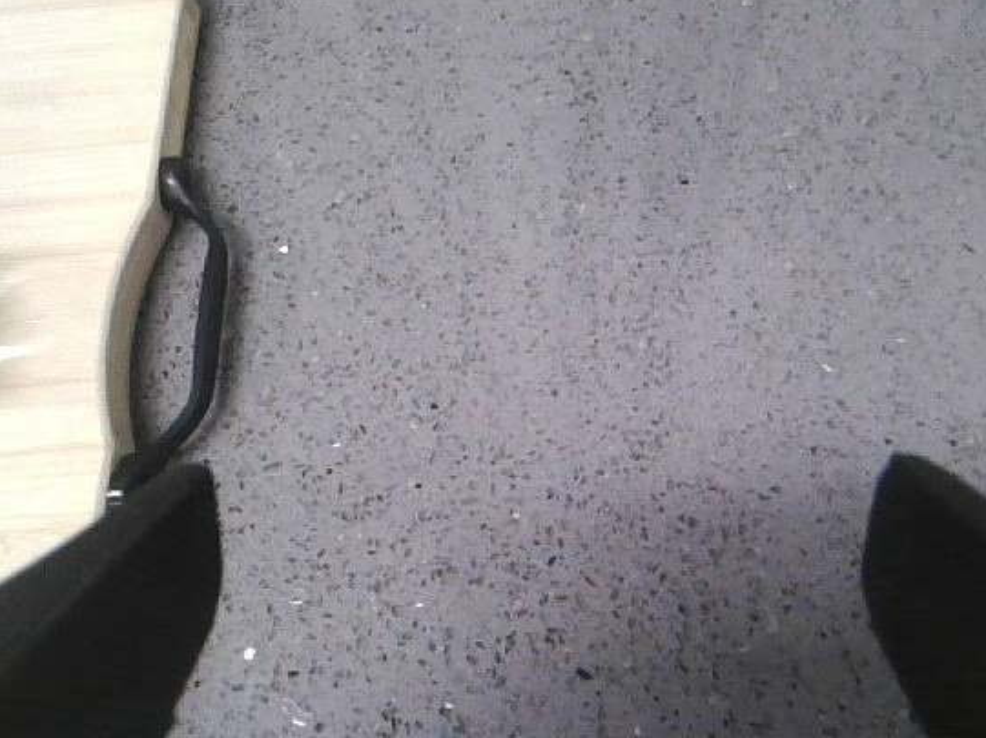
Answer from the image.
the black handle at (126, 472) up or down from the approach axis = down
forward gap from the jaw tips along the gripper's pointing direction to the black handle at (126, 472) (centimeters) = 10.7
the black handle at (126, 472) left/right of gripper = left
